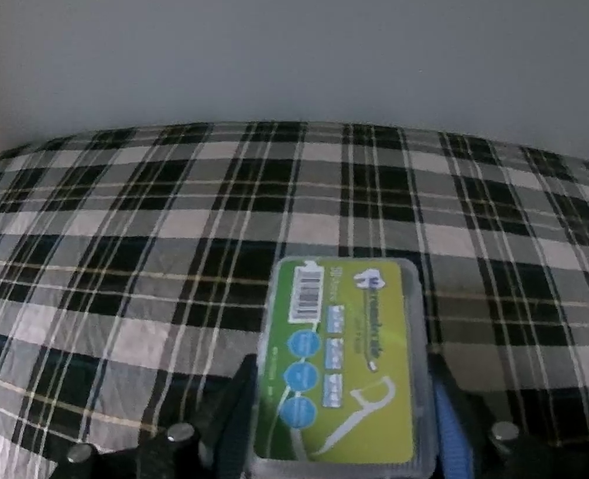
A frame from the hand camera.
Prompt: How far away from the viewer does the checked cloth at (x=119, y=282) sit? No need to be exact.
Response: about 0.16m

Prompt: Between the floss pick case at (x=344, y=367) and the checked cloth at (x=119, y=282), how far is it? No need to be exact.
Response: about 0.12m

Prompt: Which has the larger depth value, the floss pick case at (x=344, y=367) or point (x=352, y=211)?
Response: point (x=352, y=211)

Prompt: Let me know the depth of point (x=102, y=365). No need to be exact.
Response: about 0.13m

